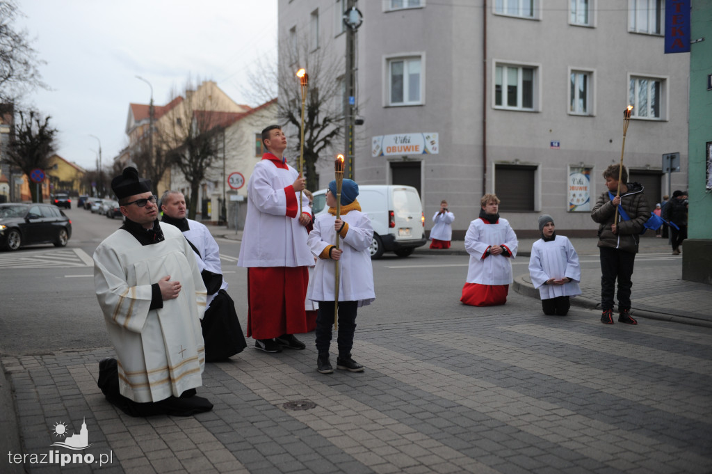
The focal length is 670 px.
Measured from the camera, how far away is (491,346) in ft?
22.2

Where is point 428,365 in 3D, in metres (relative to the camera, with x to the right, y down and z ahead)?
(0.65, 1.15, 5.93)

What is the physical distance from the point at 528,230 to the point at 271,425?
23.6 metres

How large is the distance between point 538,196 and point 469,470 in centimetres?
2448

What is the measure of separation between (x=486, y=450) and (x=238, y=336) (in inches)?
113

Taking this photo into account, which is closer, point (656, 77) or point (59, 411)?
point (59, 411)

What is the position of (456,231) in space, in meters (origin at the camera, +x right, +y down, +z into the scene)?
(3.87, -0.21, 25.64)

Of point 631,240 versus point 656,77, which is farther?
point 656,77

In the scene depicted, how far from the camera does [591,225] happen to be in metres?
28.1

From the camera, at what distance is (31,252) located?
20.2m

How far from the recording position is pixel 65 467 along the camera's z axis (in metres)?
3.60

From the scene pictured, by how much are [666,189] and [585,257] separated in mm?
12894

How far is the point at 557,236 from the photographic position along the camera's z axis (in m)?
9.22

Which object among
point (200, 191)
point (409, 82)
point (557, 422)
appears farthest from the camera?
point (200, 191)

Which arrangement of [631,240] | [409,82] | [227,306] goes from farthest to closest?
[409,82] > [631,240] > [227,306]

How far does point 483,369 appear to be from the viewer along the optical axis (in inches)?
227

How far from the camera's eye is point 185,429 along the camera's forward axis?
166 inches

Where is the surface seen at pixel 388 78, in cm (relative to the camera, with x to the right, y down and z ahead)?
(128, -626, 2627)

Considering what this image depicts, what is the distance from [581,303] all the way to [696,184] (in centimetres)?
329

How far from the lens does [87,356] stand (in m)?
6.26

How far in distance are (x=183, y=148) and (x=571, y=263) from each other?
3950cm

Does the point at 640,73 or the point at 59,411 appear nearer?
the point at 59,411

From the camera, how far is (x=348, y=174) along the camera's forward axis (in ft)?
67.9
